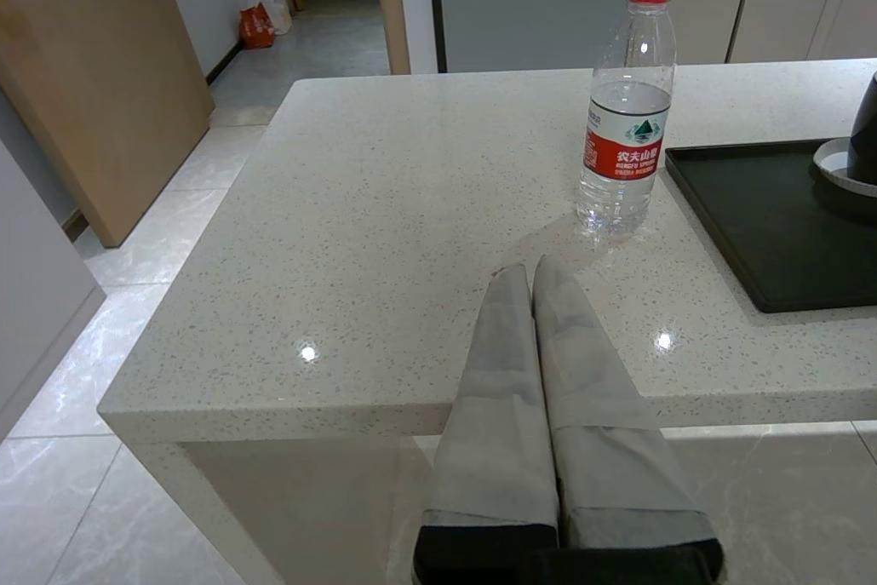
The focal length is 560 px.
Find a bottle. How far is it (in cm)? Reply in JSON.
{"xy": [635, 71], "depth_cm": 40.5}
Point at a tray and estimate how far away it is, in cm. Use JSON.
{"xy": [824, 248], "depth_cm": 47.2}
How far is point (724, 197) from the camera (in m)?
0.531
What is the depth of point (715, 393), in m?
0.360
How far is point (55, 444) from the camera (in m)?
1.113
